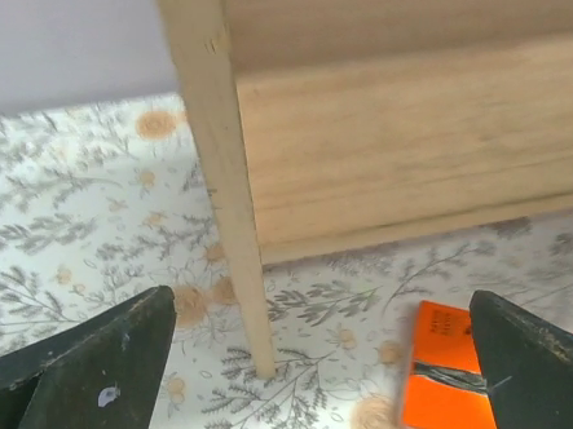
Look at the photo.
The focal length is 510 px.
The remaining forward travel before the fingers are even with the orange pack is 60 millimeters.
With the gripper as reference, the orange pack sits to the right.
